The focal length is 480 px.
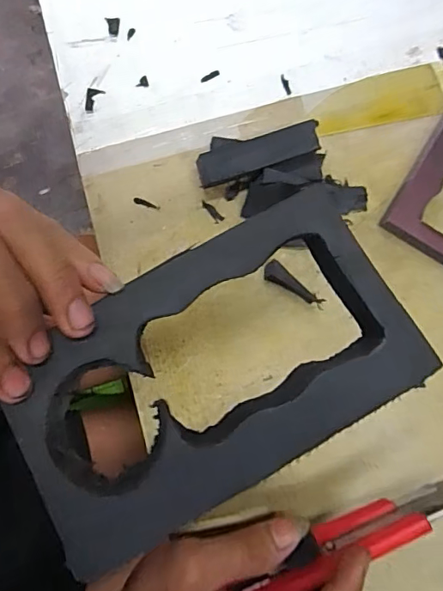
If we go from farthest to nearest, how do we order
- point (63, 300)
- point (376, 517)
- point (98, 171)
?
point (98, 171) > point (376, 517) > point (63, 300)

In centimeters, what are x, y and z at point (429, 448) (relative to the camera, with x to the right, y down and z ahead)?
(13.1, 9.4, 35.7)

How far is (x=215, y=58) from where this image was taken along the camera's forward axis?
36.0cm

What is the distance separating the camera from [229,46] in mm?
363

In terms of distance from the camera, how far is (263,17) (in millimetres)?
365

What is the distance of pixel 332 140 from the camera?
364 mm

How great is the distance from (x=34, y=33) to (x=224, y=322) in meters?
1.020

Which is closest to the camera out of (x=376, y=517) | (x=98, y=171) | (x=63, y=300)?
(x=63, y=300)

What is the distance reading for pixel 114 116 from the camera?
0.351m

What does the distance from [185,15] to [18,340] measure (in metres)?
0.316

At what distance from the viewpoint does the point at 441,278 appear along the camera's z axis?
364 mm

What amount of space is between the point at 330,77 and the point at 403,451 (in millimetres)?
269

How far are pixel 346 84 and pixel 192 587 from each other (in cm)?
34.2

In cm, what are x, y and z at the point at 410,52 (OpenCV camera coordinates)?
(14.5, -19.2, 37.5)

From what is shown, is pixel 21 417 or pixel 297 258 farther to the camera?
pixel 297 258

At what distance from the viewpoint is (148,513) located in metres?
0.172

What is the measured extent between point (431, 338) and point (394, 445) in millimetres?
76

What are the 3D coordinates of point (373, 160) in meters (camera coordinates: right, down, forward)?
(0.110, -0.103, 0.365)

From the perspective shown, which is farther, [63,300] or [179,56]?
[179,56]

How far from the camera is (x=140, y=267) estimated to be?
1.128 feet

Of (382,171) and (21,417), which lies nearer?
(21,417)

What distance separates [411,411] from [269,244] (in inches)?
8.88

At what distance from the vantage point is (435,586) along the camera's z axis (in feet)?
1.177
